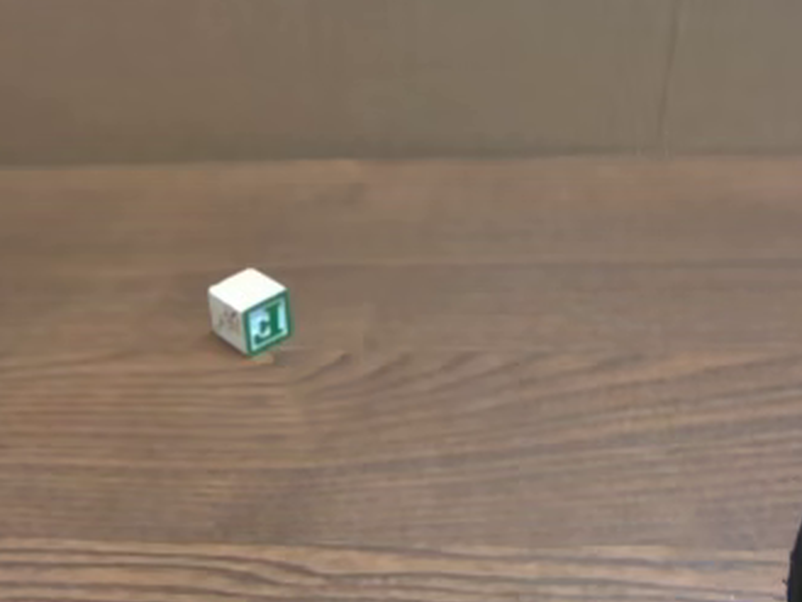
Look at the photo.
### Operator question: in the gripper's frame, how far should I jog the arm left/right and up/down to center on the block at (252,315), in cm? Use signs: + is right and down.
-5.6, 12.5

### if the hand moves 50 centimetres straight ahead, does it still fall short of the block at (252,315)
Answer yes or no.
no

